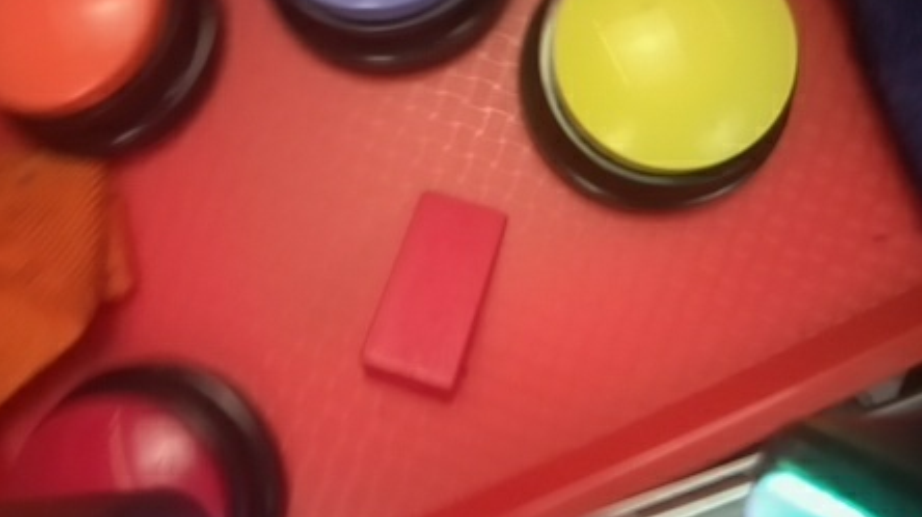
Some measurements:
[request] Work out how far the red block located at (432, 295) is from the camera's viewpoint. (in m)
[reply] 0.210 m
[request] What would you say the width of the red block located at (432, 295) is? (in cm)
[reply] 2.9 cm
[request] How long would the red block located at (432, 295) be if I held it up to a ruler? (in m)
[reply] 0.059 m
